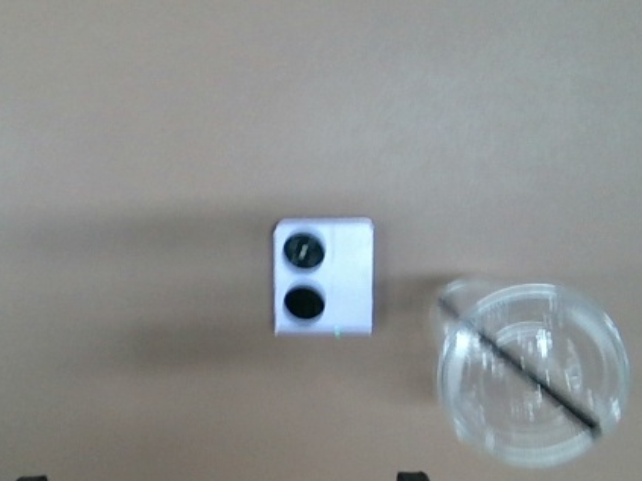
Prompt: Q: distance between the phone near (345, 278) and the spot at (313, 20)?
Response: roughly 19.2 cm

Prompt: Farther one, the spot at (11, 442) or the spot at (465, 378)?
Response: The spot at (11, 442), I'd say.

Prompt: What is the depth value of the phone near (345, 278)?
Response: Close to 44.7 cm.

Prompt: Give me the direct distance from the spot at (94, 90) to the spot at (465, 378).
Response: That's roughly 34.0 cm.

Prompt: i need the depth for the spot at (575, 119)
Response: Somewhere near 44.5 cm.

Prompt: Depth estimate for the spot at (61, 308), please.
Response: 46.3 cm from the camera.

Prompt: So how far away from us is the spot at (113, 220) in this picture?
Response: 45.5 cm, roughly.

